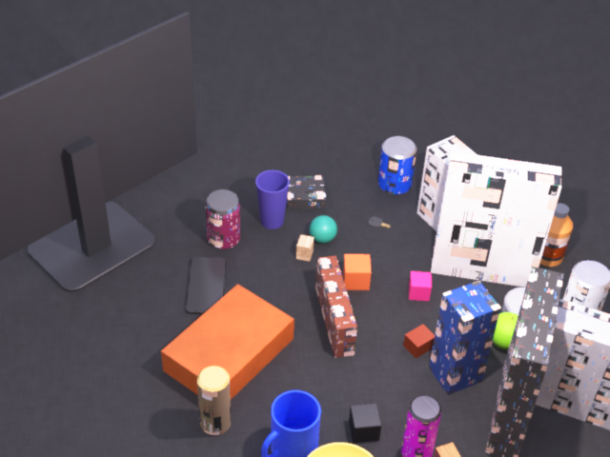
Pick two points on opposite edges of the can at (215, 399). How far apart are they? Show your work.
Actual span: about 5.1 cm
Edge pixels: (198, 401), (228, 399)
Apparent span = sqrt((228 - 198)^2 + (401 - 399)^2) = 30 px
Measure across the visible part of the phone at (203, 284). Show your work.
Actual span: about 7.0 cm
Edge pixels: (189, 283), (224, 287)
Apparent span = sqrt((224 - 189)^2 + (287 - 283)^2) = 35 px
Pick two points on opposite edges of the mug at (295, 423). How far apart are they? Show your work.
Actual span: about 7.8 cm
Edge pixels: (272, 423), (319, 423)
Apparent span = 319 - 272 = 47 px
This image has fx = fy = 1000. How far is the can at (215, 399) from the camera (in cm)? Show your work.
Distance from the camera = focal length * actual span / apparent span = 1000 * 5.1 / 30 = 170.0 cm
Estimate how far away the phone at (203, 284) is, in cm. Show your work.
Distance from the camera = focal length * actual span / apparent span = 1000 * 7.0 / 35 = 200.0 cm
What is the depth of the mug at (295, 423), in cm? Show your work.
Distance from the camera = focal length * actual span / apparent span = 1000 * 7.8 / 47 = 166.0 cm
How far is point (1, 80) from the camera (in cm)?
244.1
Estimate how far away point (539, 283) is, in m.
1.650
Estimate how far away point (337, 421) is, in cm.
176.7
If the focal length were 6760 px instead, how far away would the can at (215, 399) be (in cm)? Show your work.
Distance from the camera = focal length * actual span / apparent span = 6760 * 5.1 / 30 = 1149.2 cm
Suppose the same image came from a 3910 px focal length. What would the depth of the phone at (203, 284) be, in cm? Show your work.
Distance from the camera = focal length * actual span / apparent span = 3910 * 7.0 / 35 = 782.0 cm
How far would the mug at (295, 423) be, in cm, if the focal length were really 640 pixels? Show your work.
Distance from the camera = focal length * actual span / apparent span = 640 * 7.8 / 47 = 106.2 cm
